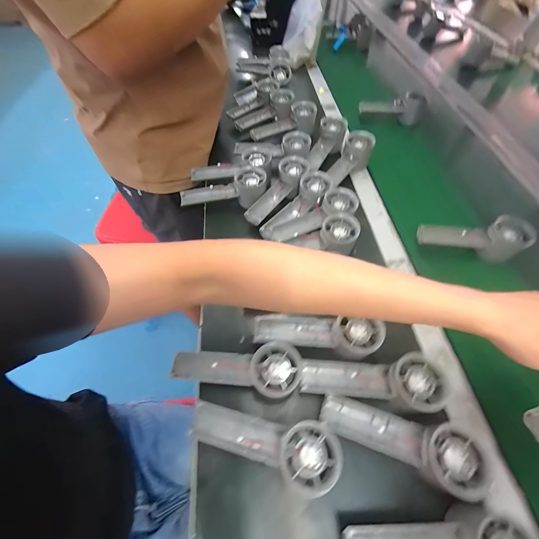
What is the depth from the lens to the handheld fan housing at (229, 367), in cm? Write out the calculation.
Edges: (176, 355), (301, 376)
Real span across the view ~ 14.9 cm
Apparent span = sqrt((301 - 176)**2 + (376 - 355)**2) = 127 px
Focal length ~ 260 px
Distance = focal length * real span / apparent span = 260 * 14.9 / 127 = 30.5 cm
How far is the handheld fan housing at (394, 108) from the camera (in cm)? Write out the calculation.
Edges: (360, 102), (422, 113)
Real span across the view ~ 15.8 cm
Apparent span = sqrt((422 - 360)**2 + (113 - 102)**2) = 63 px
Distance = focal length * real span / apparent span = 260 * 15.8 / 63 = 65.2 cm
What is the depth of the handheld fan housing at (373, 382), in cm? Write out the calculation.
Edges: (301, 362), (447, 387)
Real span across the view ~ 16.8 cm
Apparent span = sqrt((447 - 301)**2 + (387 - 362)**2) = 148 px
Distance = focal length * real span / apparent span = 260 * 16.8 / 148 = 29.5 cm
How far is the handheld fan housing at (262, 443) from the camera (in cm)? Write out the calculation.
Edges: (198, 401), (339, 477)
Real span across the view ~ 16.6 cm
Apparent span = sqrt((339 - 198)**2 + (477 - 401)**2) = 160 px
Distance = focal length * real span / apparent span = 260 * 16.6 / 160 = 27.0 cm
